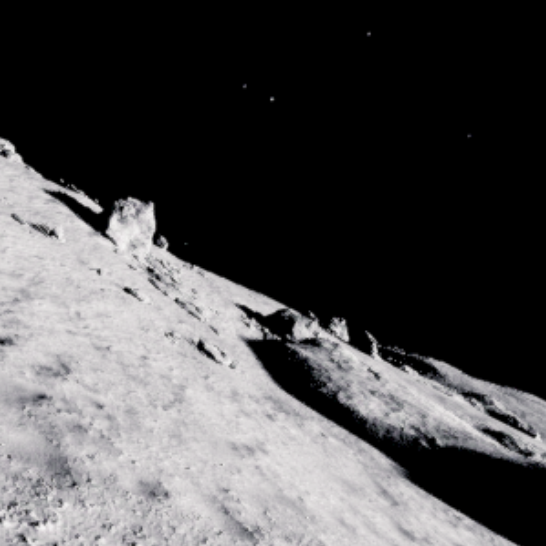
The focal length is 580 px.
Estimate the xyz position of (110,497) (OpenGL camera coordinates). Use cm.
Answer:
(-154, -205, -548)

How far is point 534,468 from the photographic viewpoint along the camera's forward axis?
2562 cm

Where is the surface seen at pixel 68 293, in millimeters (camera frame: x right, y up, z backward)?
(-6167, -579, -16853)

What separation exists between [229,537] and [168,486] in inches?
34.8

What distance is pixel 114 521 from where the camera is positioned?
5065mm

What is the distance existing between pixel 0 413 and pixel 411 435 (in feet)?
71.3

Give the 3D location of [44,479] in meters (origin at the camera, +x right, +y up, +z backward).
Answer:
(-2.02, -1.79, -5.08)

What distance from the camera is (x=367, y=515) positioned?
1113 centimetres

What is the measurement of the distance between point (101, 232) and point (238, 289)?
1075 inches

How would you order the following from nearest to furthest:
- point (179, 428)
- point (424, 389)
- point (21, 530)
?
point (21, 530), point (179, 428), point (424, 389)

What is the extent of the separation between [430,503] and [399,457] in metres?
6.50

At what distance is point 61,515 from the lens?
4635mm

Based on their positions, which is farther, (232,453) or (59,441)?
(232,453)

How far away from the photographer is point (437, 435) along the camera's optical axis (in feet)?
85.8

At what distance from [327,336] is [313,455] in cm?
5028

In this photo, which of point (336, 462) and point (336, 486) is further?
point (336, 462)

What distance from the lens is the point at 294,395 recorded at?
2582 centimetres

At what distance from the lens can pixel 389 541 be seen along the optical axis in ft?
33.0

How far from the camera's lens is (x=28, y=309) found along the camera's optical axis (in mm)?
12241

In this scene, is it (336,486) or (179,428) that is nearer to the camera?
(179,428)

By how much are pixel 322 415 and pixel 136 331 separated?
34.0ft

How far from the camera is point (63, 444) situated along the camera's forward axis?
6.07 metres

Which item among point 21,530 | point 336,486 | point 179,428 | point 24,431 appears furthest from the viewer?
point 336,486
